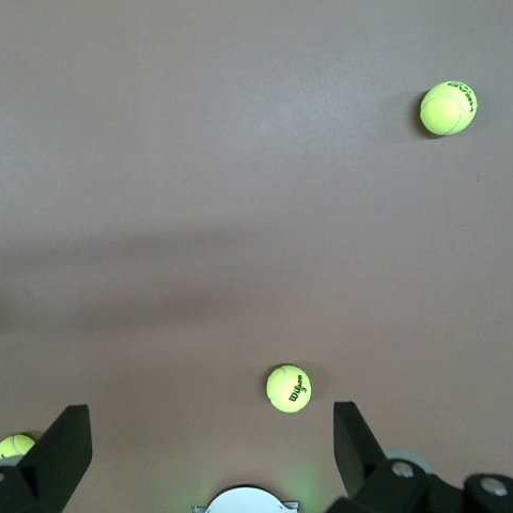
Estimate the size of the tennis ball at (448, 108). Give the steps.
Physical span: about 6.4 cm
Endpoints: (448, 81), (448, 134)
Apparent span = 134 - 81 = 53 px
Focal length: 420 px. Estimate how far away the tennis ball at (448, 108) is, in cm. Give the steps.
Depth = focal length * physical span / apparent span = 420 * 6.4 / 53 = 50.7 cm
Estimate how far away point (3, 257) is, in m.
0.631
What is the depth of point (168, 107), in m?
0.576
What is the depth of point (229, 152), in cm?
58.8
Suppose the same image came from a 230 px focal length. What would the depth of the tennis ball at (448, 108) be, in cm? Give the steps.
Depth = focal length * physical span / apparent span = 230 * 6.4 / 53 = 27.8 cm
